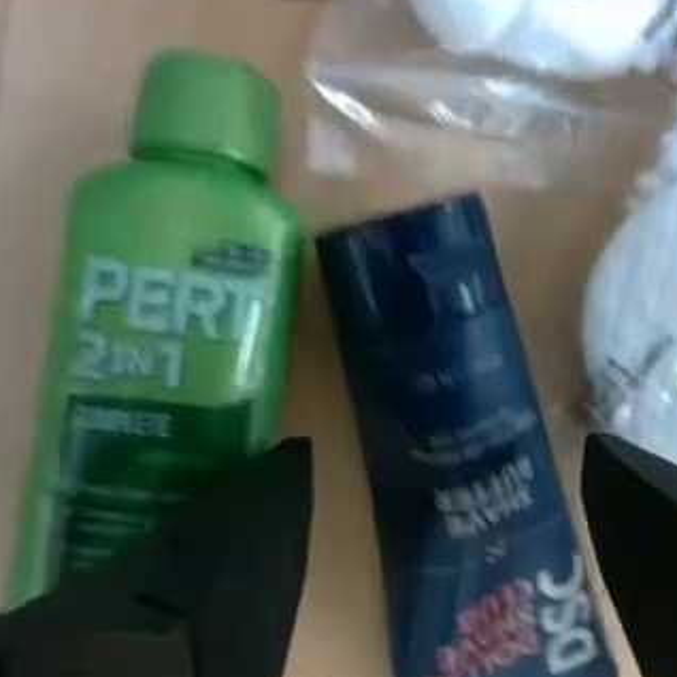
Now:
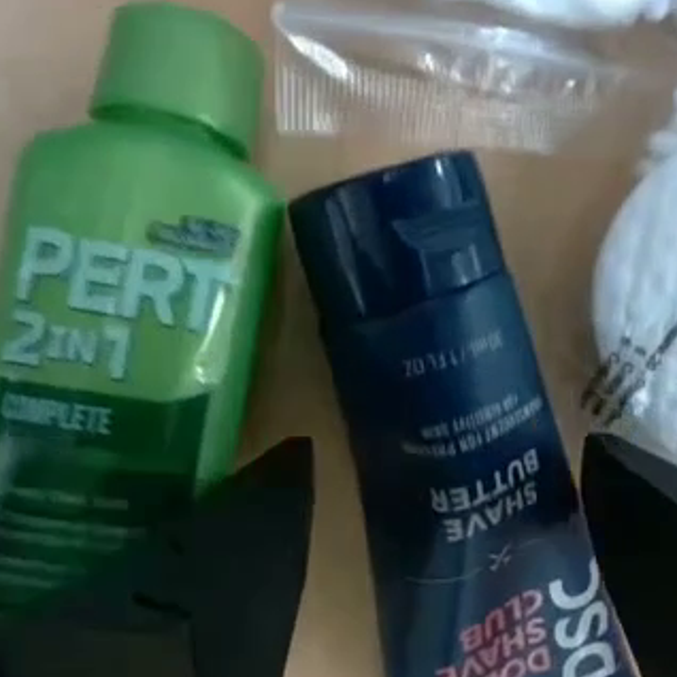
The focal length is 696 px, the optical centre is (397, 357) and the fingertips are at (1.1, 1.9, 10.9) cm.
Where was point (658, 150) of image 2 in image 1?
[644, 189]
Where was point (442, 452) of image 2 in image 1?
[447, 458]
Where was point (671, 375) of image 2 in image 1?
[650, 393]
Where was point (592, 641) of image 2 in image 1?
[576, 628]
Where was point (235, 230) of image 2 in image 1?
[266, 252]
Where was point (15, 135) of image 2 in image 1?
[62, 165]
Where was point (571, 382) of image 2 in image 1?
[562, 394]
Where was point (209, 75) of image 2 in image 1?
[236, 115]
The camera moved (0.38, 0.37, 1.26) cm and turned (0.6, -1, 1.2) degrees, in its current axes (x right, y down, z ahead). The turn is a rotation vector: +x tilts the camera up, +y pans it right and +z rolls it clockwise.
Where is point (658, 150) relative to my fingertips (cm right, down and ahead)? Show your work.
In image 1: (644, 189)
Lens distortion: small
With the camera's turn undone = (644, 189) rotated by (-0.6, 1, -1.2) degrees = (654, 190)
Shift in y = 190 - 150 = 40 px
Pixels from centre = 190 - 357 = -167 px
Depth = (focal length × move down - pixels from centre × move ahead) / shift = (696 × 0.37 - (-167) × 1.26) / 40 = (257.52 - (-210.42)) / 40 = 467.94 / 40 = 11.7 cm
Right of the camera = (x - centre x) × depth / focal length = (658 - 397) × 11.7 / 696 = 4.4 cm
Down from the camera = (y - centre y) × depth / focal length = (150 - 357) × 11.7 / 696 = -3.5 cm
Offset = (right, down, depth) - fingertips = (4.4, -3.5, 11.7) - (1.1, 1.9, 10.9) = (3.3, -5.4, 0.8) cm
If I closed now, would that point be between the fingertips? no
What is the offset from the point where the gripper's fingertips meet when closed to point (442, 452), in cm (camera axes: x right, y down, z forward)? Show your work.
In image 1: (447, 458)
Lens distortion: small
With the camera's turn undone = (447, 458) rotated by (-0.6, 1, -1.2) degrees = (462, 464)
Shift in x = 462 - 442 = 20 px
Pixels from centre = 462 - 397 = 65 px
Depth = (focal length × move right - pixels from centre × move ahead) / shift = (696 × 0.38 - 65 × 1.26) / 20 = (264.48 - 81.9) / 20 = 182.58 / 20 = 9.1 cm
Right of the camera = (x - centre x) × depth / focal length = (442 - 397) × 9.1 / 696 = 0.6 cm
Down from the camera = (y - centre y) × depth / focal length = (452 - 357) × 9.1 / 696 = 1.2 cm
Offset = (right, down, depth) - fingertips = (0.6, 1.2, 9.1) - (1.1, 1.9, 10.9) = (-0.5, -0.7, -1.8) cm
If I closed now, would that point be between the fingertips? maybe
